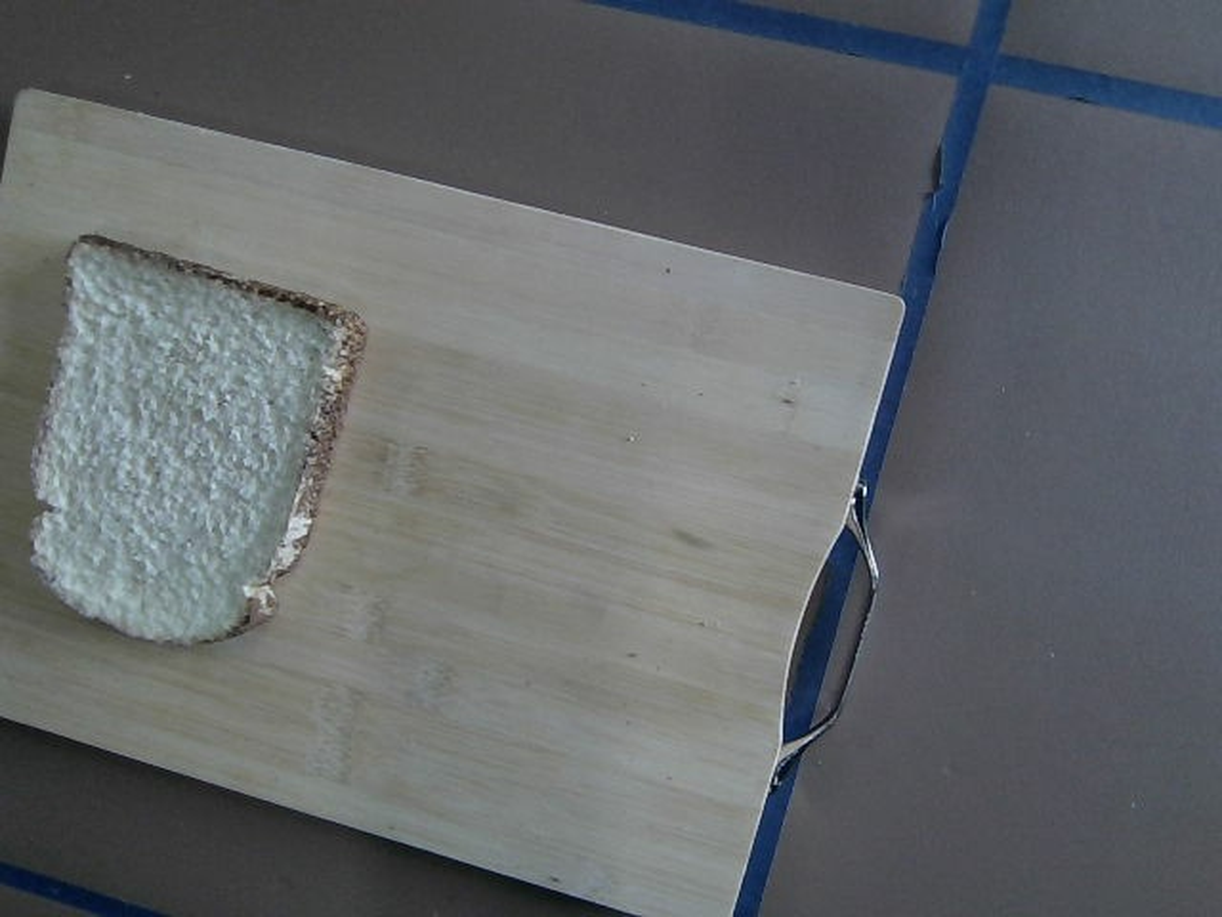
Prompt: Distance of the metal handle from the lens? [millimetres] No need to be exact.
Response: 323 millimeters

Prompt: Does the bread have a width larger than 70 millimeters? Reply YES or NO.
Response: YES

